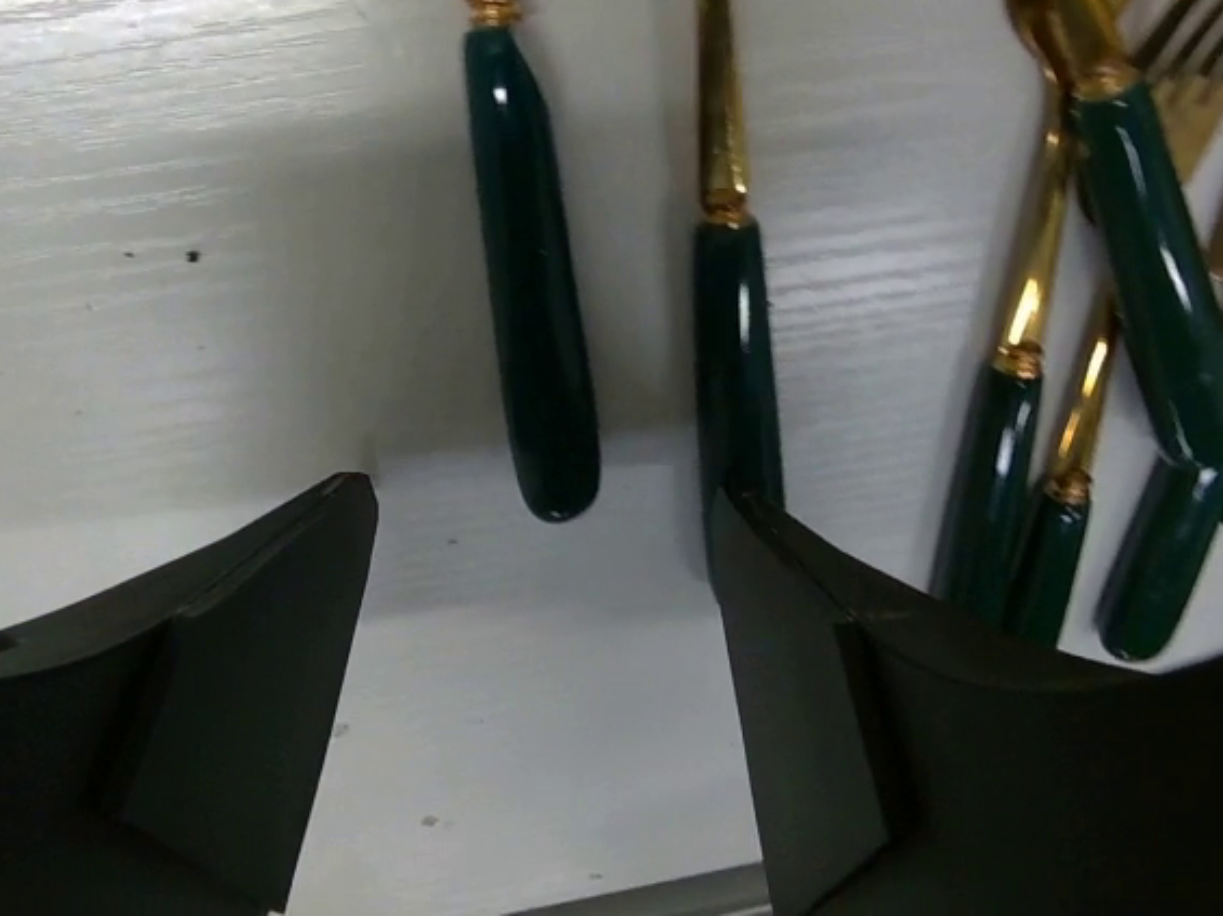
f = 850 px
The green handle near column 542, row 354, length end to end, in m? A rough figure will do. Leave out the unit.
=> 0.08
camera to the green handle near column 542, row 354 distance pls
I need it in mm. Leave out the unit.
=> 136
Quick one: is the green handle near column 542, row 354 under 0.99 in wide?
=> yes
